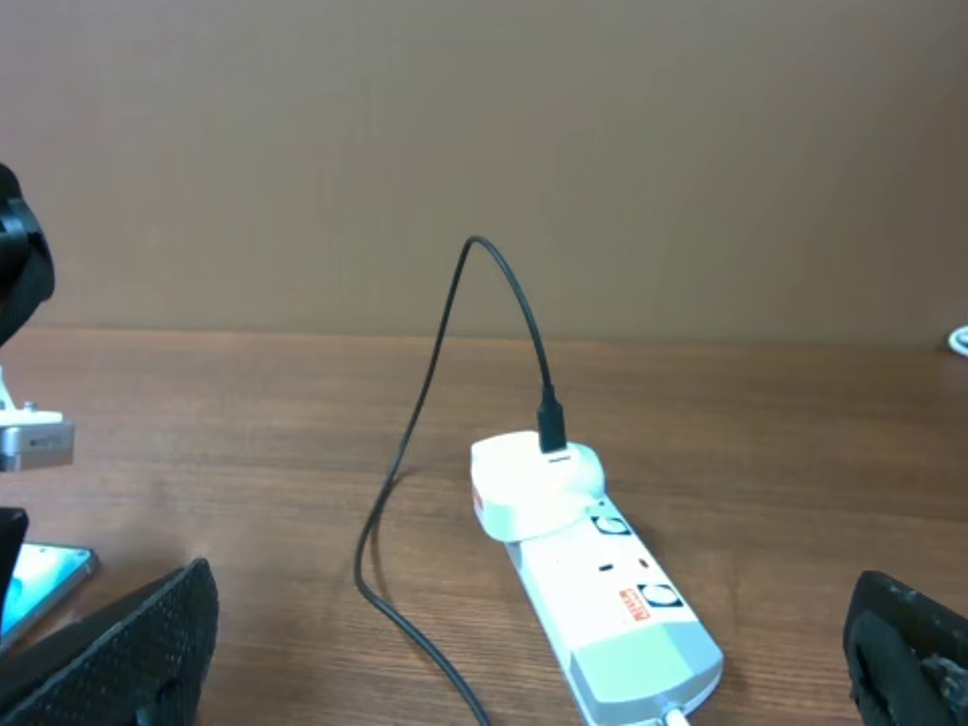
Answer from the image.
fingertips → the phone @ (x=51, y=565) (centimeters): 37.8
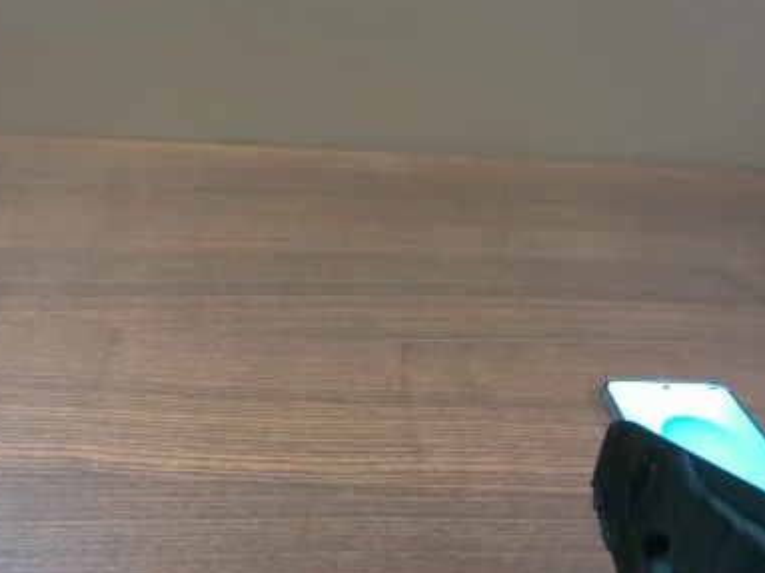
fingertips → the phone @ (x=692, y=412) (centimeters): 32.5
